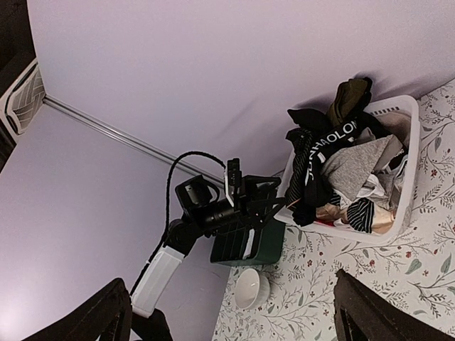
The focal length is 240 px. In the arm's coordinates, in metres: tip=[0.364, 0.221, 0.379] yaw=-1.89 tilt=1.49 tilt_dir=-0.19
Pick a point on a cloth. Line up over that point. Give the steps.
Cloth: pixel (352, 97)
Going straight down, the gripper lands at: (450, 314)
Offset right in the picture ≈ 0.106 m, after correcting for the viewing angle (in raw pixels, the point is left of the landing spot)
Offset up in the picture ≈ 0.368 m
Picture right, in the arm's axes = (cos(yaw), sin(yaw)) = (cos(-1.89), sin(-1.89)) = (-0.314, -0.949)
Picture up, in the arm's axes = (-sin(yaw), cos(yaw)) = (0.949, -0.314)
Move = offset right * picture right + offset up * picture up = 0.106 * (-0.314, -0.949) + 0.368 * (0.949, -0.314) = (0.316, -0.216) m
New position = tip + move = (0.364, 0.221) + (0.316, -0.216) = (0.680, 0.005) m
Length of the move = sqrt(0.316^2 + (-0.216)^2) = 0.383 m
Lined up before the move (within 0.02 m)? 0.383 >= 0.02, so no
